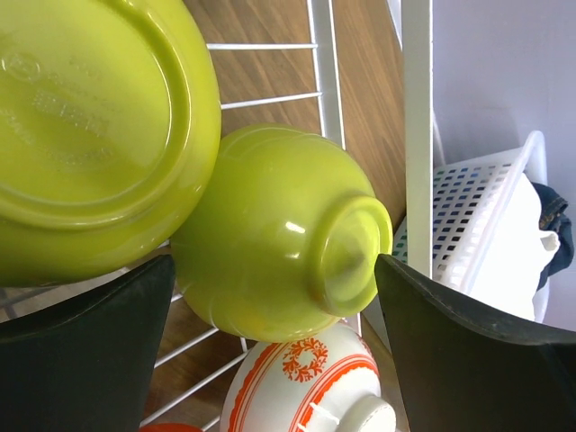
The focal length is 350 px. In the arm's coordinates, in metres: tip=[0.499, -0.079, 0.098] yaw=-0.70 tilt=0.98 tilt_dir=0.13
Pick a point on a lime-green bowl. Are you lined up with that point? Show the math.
Lime-green bowl: pixel (281, 242)
Spot straight below the gripper: (275, 264)
Gap right in the picture ≈ -0.009 m
Gap up in the picture ≈ 0.014 m
Picture right, in the arm's axes = (cos(yaw), sin(yaw)) = (cos(-0.70), sin(-0.70)) = (0.765, -0.644)
Picture up, in the arm's axes = (-sin(yaw), cos(yaw)) = (0.644, 0.765)
Move = gap right × picture right + gap up × picture up = -0.009 × (0.765, -0.644) + 0.014 × (0.644, 0.765) = (0.002, 0.017) m
Goal = tip + move = (0.499, -0.079) + (0.002, 0.017) = (0.501, -0.062) m
Distance to move = √(0.002² + 0.017²) = 0.017 m
Lined up (within 0.02 m)? 0.017 < 0.02, so yes
